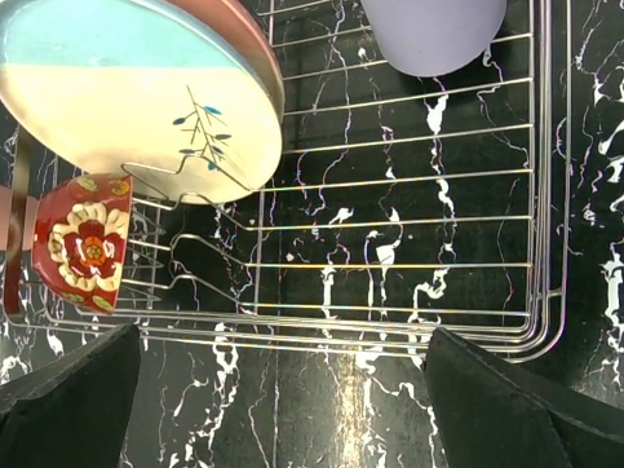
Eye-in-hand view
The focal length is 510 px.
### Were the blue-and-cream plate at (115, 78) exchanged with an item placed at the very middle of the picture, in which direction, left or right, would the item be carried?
left

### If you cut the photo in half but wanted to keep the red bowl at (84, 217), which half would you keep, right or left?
left

